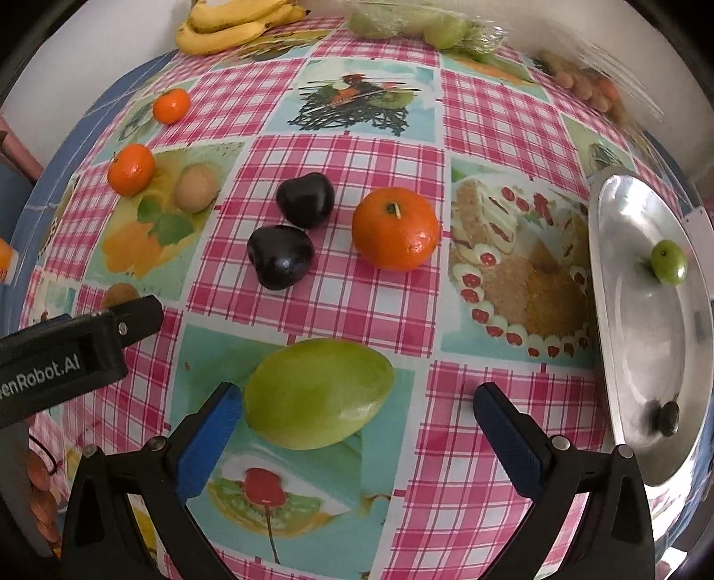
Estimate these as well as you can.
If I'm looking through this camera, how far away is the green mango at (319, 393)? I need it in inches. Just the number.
3.2

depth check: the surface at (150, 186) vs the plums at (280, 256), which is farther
surface at (150, 186)

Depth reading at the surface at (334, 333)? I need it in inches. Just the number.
4.5

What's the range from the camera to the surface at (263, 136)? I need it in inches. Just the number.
5.8

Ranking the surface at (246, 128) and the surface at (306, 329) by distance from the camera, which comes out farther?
surface at (246, 128)

